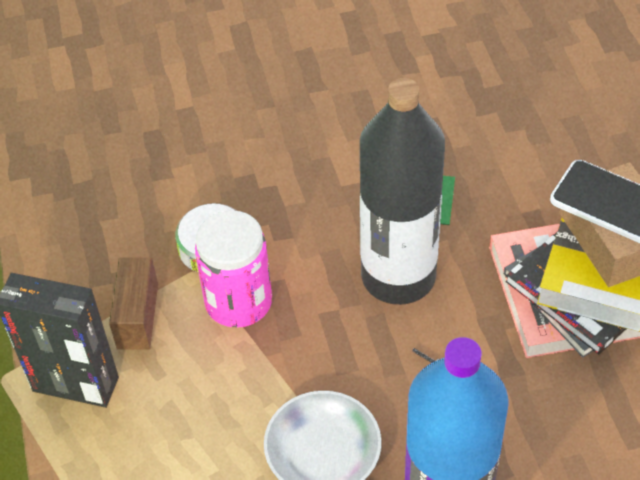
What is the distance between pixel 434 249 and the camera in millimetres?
1416

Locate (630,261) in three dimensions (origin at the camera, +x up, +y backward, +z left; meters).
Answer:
(-0.023, -1.340, -0.327)

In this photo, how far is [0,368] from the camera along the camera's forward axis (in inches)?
99.13

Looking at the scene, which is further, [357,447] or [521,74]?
[521,74]

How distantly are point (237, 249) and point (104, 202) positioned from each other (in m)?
0.28

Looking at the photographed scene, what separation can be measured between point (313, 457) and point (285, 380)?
0.10 meters

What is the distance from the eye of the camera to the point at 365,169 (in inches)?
51.47

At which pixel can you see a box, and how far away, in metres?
[59, 339], 1.297 metres

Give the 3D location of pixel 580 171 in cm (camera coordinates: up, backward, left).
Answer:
(7.5, -138.6, -28.3)

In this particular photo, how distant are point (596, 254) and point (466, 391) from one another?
1.173 feet

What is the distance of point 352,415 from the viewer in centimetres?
136.5

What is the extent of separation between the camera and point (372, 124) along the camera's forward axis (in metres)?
1.29

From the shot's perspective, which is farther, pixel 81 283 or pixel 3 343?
pixel 3 343

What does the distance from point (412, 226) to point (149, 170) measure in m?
0.41

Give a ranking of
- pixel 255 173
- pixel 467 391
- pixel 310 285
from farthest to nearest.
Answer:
1. pixel 255 173
2. pixel 310 285
3. pixel 467 391

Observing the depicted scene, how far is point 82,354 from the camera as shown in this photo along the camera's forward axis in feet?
4.30

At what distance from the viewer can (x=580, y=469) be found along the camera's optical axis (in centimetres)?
133.3

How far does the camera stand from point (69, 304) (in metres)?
1.27
